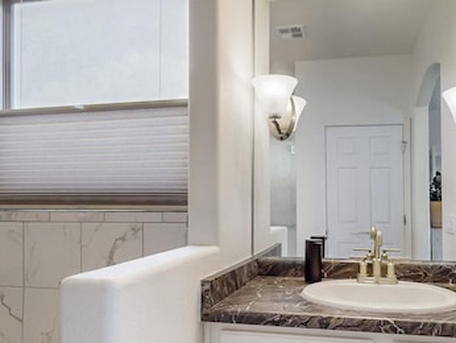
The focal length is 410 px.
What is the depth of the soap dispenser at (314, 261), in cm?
171.2
